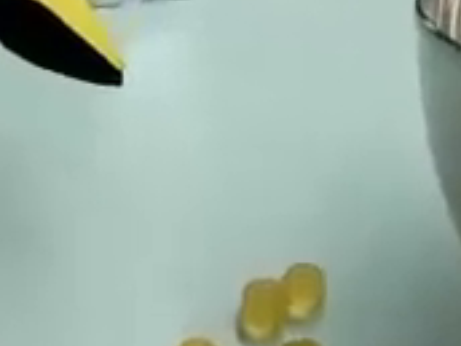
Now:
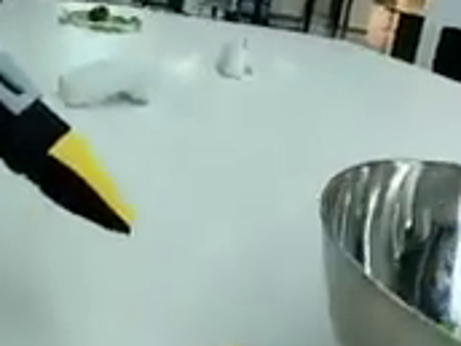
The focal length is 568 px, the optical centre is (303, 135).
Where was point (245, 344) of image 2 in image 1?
[312, 257]
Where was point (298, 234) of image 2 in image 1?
[377, 113]
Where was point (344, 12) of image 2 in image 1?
out of view
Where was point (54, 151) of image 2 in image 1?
out of view
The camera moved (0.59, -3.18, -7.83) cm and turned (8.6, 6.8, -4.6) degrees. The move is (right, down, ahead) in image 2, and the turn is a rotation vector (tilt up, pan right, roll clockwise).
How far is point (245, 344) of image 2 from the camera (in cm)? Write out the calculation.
In image 1: (312, 257)
Lens distortion: too large to triangulate
Estimated depth ≈ 25.3 cm
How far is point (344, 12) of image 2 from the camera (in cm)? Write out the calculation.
In image 1: out of view, so can't triangulate
Estimated depth ≈ 582.7 cm
